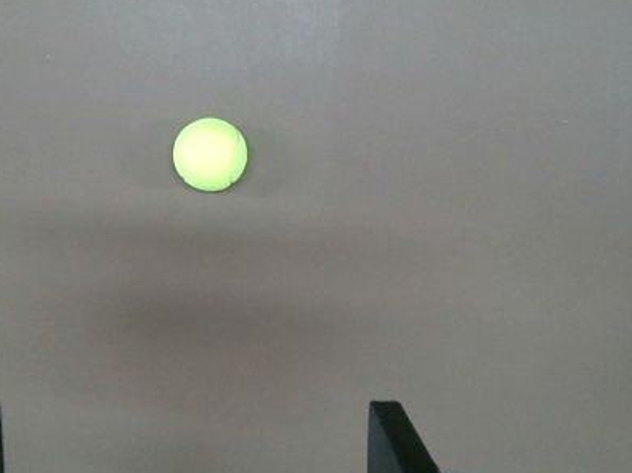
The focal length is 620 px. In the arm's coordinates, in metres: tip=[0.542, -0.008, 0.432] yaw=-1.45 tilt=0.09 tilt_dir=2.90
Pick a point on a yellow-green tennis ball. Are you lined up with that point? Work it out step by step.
Yellow-green tennis ball: pixel (209, 154)
Going straight down, the gripper lands at: (228, 173)
Gap right in the picture ≈ -0.016 m
Gap up in the picture ≈ 0.018 m
Picture right, in the arm's axes = (cos(yaw), sin(yaw)) = (cos(-1.45), sin(-1.45)) = (0.121, -0.993)
Picture up, in the arm's axes = (-sin(yaw), cos(yaw)) = (0.993, 0.121)
Move = gap right × picture right + gap up × picture up = -0.016 × (0.121, -0.993) + 0.018 × (0.993, 0.121) = (0.016, 0.018) m
Goal = tip + move = (0.542, -0.008) + (0.016, 0.018) = (0.558, 0.010) m
Length of the move = √(0.016² + 0.018²) = 0.024 m
Lined up (within 0.02 m)? 0.024 ≥ 0.02, so no
